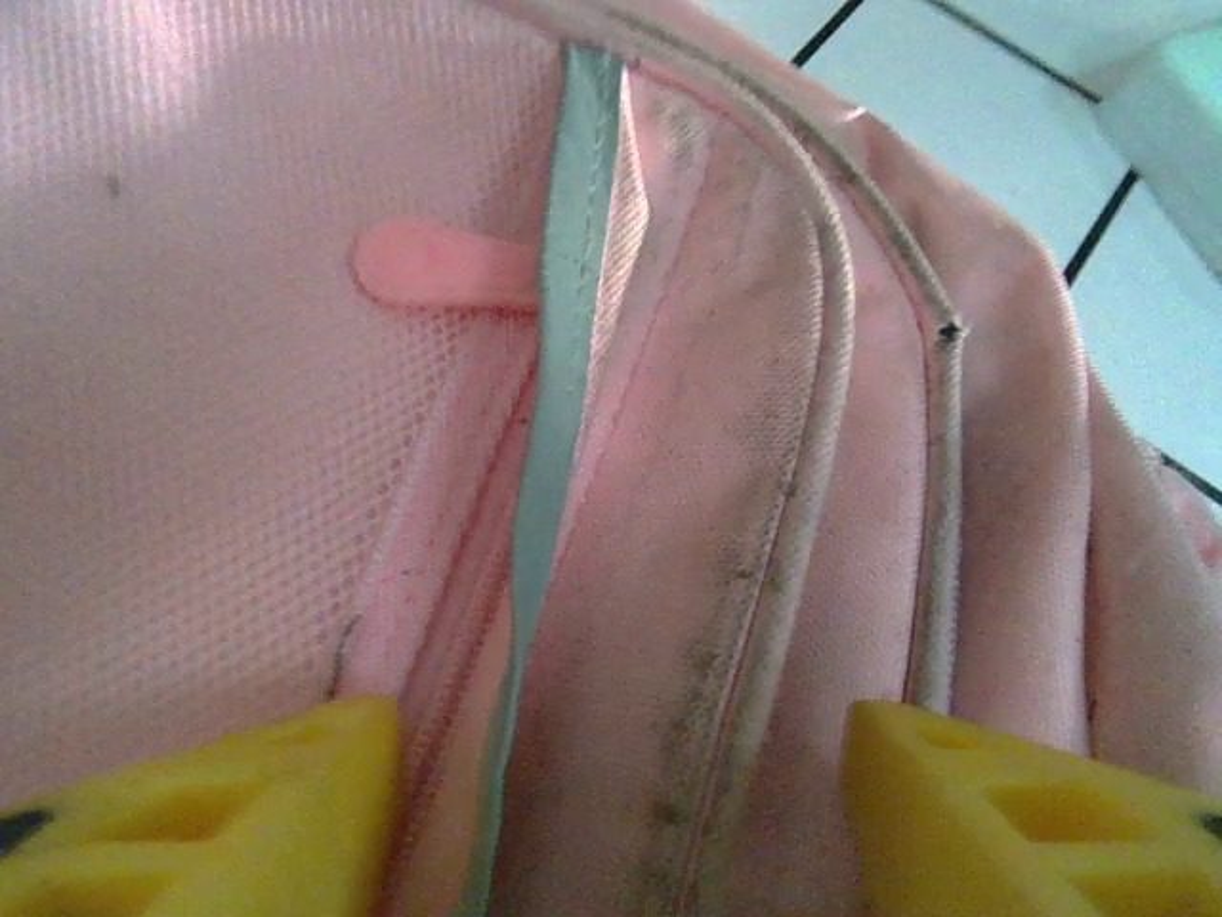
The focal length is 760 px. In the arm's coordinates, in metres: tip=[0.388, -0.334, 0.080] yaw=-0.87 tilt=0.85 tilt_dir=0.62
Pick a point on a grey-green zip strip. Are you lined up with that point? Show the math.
Grey-green zip strip: pixel (564, 344)
Spot straight below the gripper: (618, 737)
Offset right in the image: about -0.008 m
Offset up in the image: about 0.049 m
Image right, in the arm's axes = (cos(yaw), sin(yaw)) = (cos(-0.87), sin(-0.87)) = (0.645, -0.764)
Image up, in the arm's axes = (-sin(yaw), cos(yaw)) = (0.764, 0.645)
Move = offset right * image right + offset up * image up = -0.008 * (0.645, -0.764) + 0.049 * (0.764, 0.645) = (0.032, 0.038) m
Goal = tip + move = (0.388, -0.334) + (0.032, 0.038) = (0.420, -0.296) m
Length of the move = sqrt(0.032^2 + 0.038^2) = 0.050 m
Lined up (within 0.02 m)? 0.050 >= 0.02, so no
